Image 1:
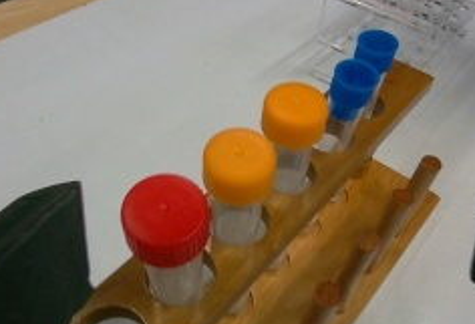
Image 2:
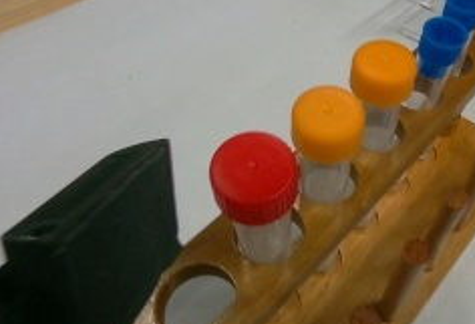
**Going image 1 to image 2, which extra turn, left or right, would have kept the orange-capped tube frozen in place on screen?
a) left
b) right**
b)

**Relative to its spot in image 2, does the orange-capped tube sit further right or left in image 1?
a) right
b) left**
b)

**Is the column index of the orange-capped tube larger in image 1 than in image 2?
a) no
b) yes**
a)

